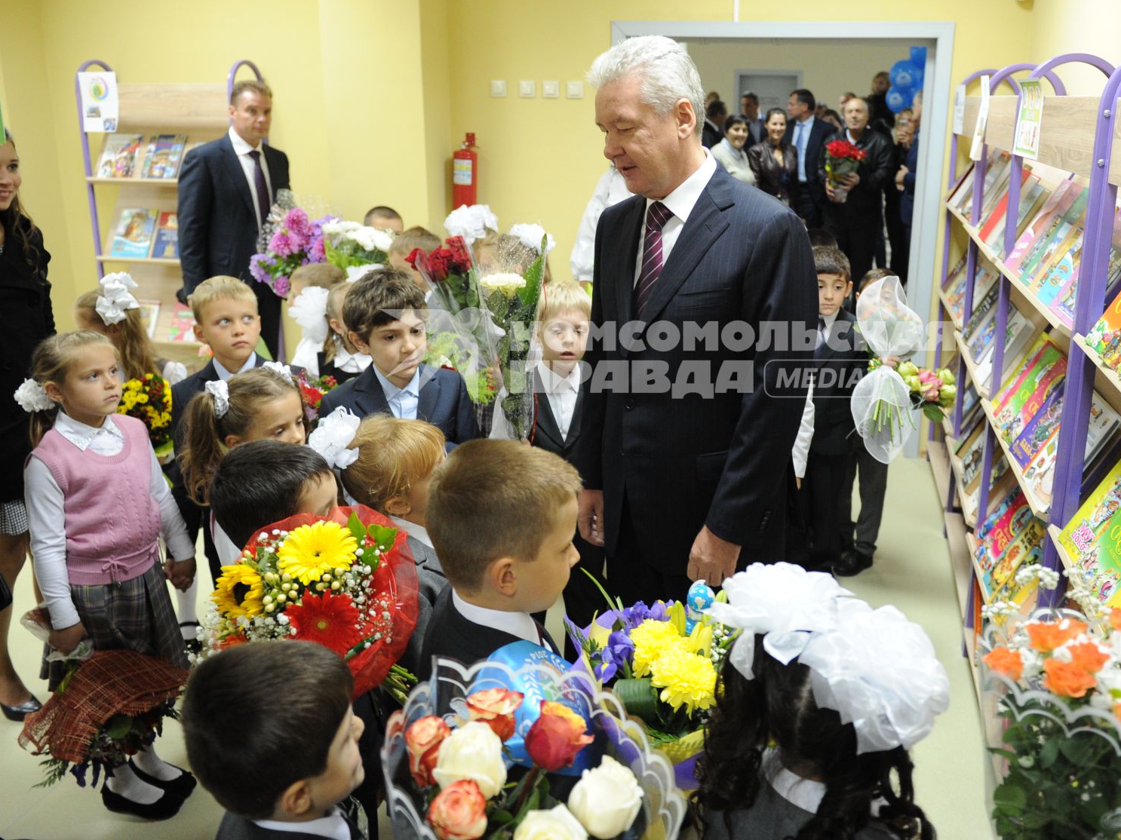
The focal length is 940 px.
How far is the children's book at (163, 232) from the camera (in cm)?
593.8
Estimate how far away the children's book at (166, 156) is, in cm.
586.3
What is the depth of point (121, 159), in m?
5.89
